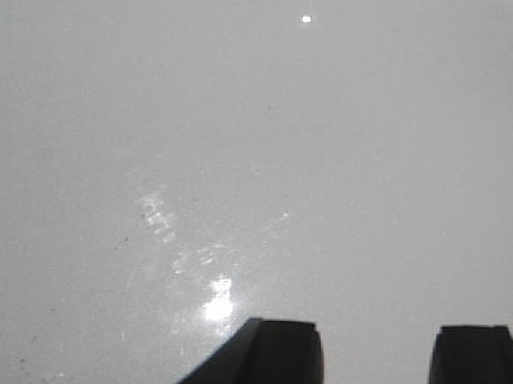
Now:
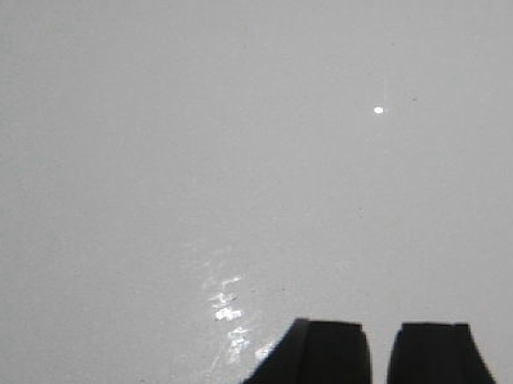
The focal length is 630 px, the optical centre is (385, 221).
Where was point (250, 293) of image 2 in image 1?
[160, 207]
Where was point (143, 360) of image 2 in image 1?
[51, 288]
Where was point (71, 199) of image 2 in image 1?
out of view
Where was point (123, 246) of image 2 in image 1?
[12, 174]
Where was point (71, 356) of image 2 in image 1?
out of view
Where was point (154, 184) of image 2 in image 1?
[38, 104]
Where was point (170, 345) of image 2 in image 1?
[79, 271]
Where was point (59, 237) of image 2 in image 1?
out of view
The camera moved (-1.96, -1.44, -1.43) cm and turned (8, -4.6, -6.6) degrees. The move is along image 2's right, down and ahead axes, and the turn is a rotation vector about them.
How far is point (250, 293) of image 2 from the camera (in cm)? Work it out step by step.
Same point in image 1: (160, 207)
Lens distortion: small
Corrected for the turn = (160, 207) rotated by (-8, 4.6, 6.6) degrees = (213, 272)
Disparity in x = 213 − 250 = -37 px
Pixels from centre = 213 − 385 = -172 px
Depth = (focal length × move right − pixels from centre × move ahead) ÷ disparity = (630 × (-1.96) − (-172) × (-1.43)) ÷ (-37) = (-1234.8 − 245.96) ÷ (-37) = -1480.76 ÷ (-37) = 40.0 cm
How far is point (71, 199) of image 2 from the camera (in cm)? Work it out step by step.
Same point in image 1: out of view, so can't triangulate
Depth ≈ 45.3 cm
